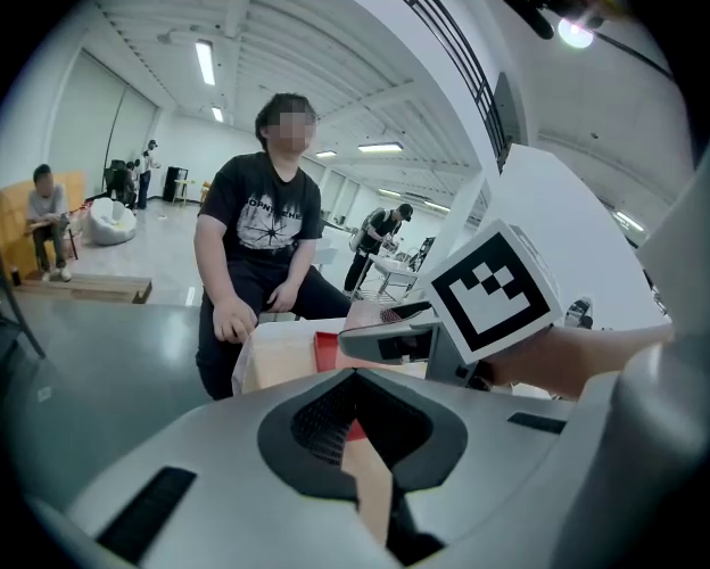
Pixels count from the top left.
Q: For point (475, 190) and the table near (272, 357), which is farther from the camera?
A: point (475, 190)
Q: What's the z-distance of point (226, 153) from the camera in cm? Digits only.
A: 318.8
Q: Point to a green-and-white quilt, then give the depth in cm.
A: not found
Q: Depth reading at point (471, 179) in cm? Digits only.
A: 209.9
